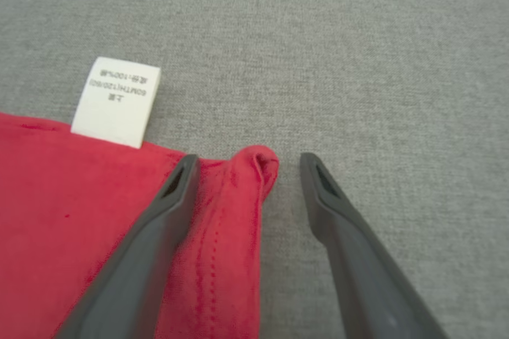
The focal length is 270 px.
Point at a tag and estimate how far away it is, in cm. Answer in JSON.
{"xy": [116, 102], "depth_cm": 10.2}
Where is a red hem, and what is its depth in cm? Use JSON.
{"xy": [228, 251], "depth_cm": 8.0}
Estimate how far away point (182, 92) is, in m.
0.119
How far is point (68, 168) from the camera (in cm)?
10.0
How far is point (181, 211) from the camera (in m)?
0.082
